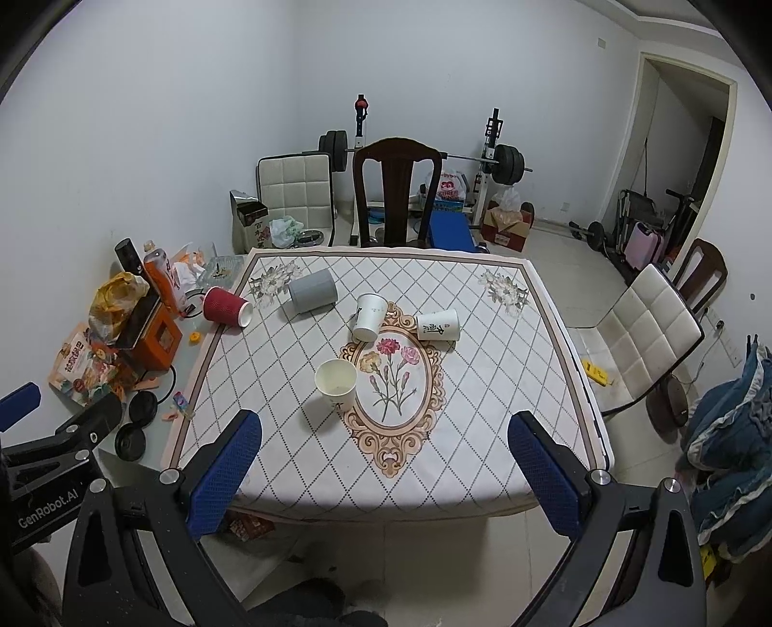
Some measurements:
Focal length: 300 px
The grey cup at pixel (312, 291) has a width of 11.5 cm.
Between the quilted floral cloth and the red ribbed cup at pixel (227, 306), the object deeper in the scene is the red ribbed cup.
Seen from the camera, the dark wooden chair lies at a depth of 142.8 cm.
